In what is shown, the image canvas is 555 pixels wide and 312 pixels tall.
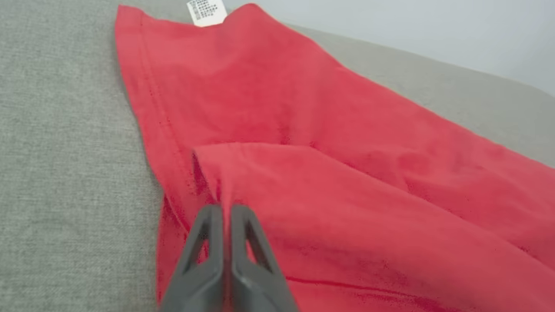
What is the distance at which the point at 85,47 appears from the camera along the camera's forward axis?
22.3cm

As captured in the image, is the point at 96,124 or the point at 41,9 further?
the point at 41,9

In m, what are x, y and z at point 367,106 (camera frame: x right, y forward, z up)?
(0.060, 0.272, 0.032)

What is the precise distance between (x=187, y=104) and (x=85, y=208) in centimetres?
8.2

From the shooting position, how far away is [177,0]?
33.2 centimetres

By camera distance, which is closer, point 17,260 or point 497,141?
point 17,260

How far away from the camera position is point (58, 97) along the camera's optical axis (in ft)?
0.603

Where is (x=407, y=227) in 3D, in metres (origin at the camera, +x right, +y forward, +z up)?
(0.053, 0.162, -0.030)

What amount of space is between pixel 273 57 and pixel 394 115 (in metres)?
0.093

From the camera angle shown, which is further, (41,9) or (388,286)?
(41,9)

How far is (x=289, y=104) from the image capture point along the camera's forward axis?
228 mm

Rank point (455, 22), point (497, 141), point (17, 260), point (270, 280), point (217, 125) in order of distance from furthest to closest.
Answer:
point (455, 22) → point (497, 141) → point (217, 125) → point (17, 260) → point (270, 280)

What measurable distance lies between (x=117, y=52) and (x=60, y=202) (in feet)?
0.357

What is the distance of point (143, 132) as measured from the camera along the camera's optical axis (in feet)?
0.615

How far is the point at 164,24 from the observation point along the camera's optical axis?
9.80 inches

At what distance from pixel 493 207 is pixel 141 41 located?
0.754ft

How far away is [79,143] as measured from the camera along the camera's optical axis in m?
0.170

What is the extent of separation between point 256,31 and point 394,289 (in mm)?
172

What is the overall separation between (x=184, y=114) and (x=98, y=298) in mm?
107

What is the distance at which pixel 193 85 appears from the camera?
8.27 inches

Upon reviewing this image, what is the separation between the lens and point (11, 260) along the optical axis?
0.399ft

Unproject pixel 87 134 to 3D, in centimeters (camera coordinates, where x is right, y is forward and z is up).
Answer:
(-9.4, 17.6, 1.2)

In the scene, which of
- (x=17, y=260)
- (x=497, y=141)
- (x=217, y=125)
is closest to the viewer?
(x=17, y=260)
